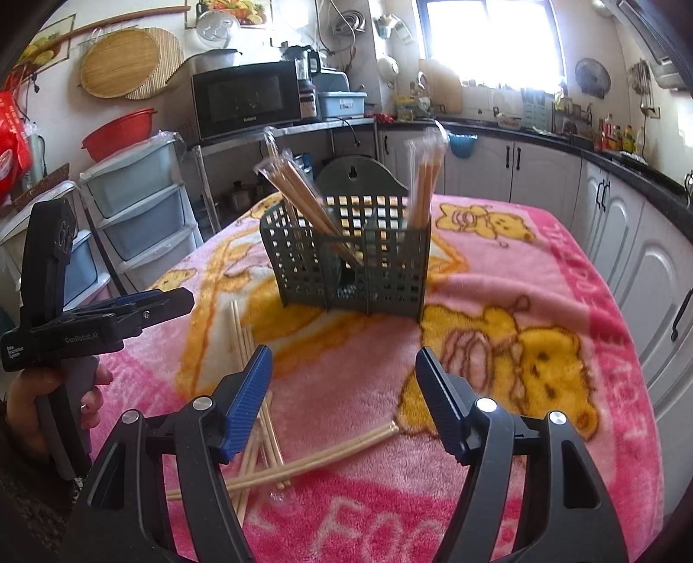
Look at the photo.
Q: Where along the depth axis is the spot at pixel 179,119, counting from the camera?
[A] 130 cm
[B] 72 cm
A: B
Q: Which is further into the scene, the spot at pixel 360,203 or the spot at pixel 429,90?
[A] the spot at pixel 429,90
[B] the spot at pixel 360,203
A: A
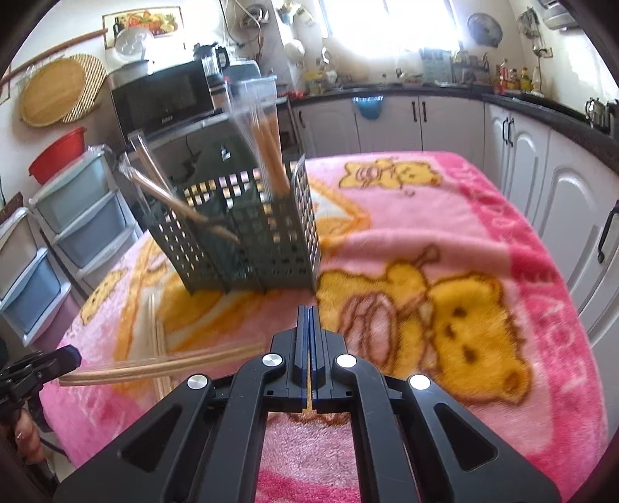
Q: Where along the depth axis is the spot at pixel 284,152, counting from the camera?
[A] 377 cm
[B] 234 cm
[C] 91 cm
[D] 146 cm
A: D
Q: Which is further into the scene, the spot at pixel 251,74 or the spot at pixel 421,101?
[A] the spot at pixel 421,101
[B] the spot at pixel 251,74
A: B
